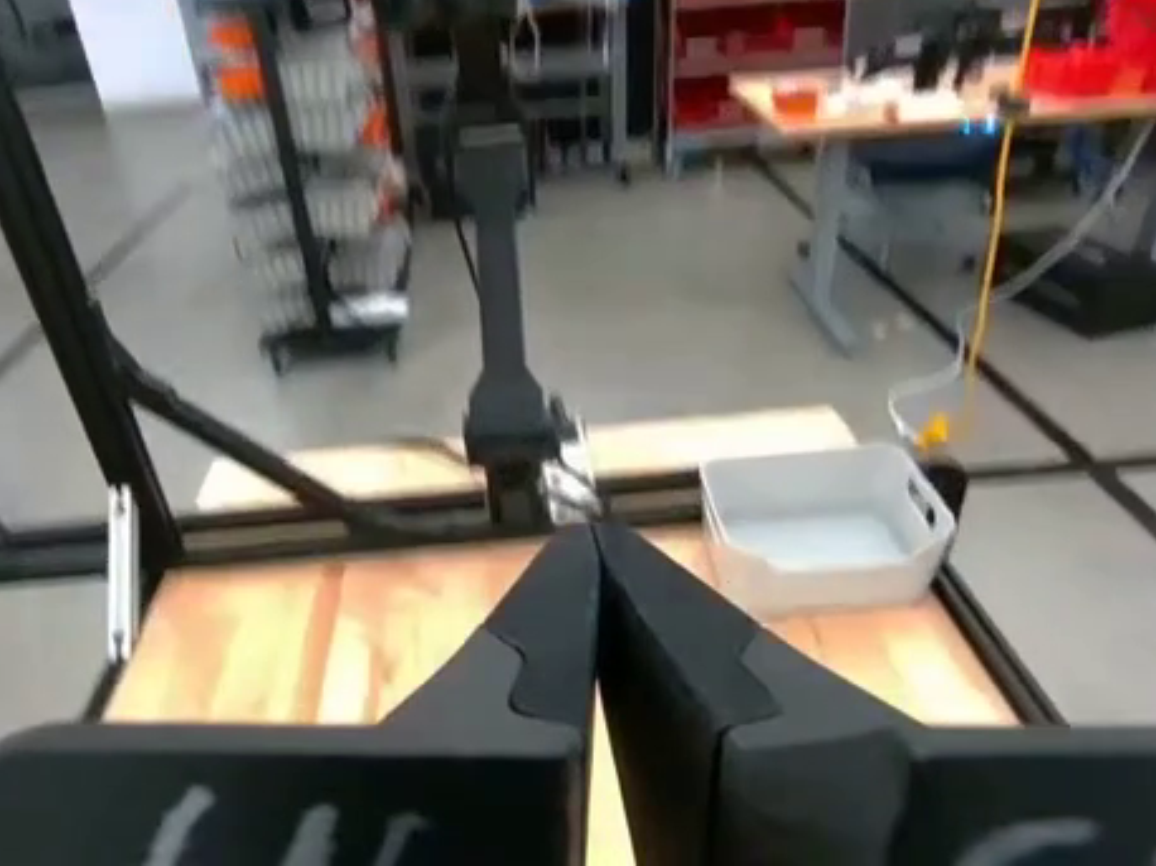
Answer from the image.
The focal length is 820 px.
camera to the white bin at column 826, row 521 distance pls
I'd estimate 30.5 inches.
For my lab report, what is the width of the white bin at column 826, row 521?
Something like 7.9 inches.
